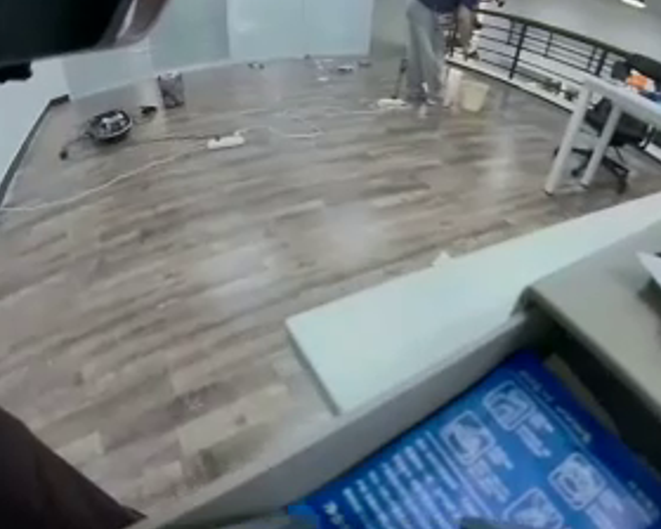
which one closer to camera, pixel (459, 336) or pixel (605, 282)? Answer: Pixel (605, 282)
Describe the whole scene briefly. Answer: This is an indoor room with a wood-look floor, where white cables and assorted small items lie scattered about. A person stands in the background near a dark railing, with a white table and a chair to the right. In the foreground, a blue printed item with white pictures and text sits beside a pale ledge.
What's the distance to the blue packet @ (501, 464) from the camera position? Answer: 105mm
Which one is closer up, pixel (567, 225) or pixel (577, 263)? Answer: Pixel (577, 263)
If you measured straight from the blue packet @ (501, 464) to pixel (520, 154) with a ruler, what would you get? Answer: 2894mm
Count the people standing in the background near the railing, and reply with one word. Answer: One
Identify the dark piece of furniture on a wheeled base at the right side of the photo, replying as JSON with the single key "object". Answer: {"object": "office chair"}
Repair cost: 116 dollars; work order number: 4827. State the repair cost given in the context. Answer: 116 dollars
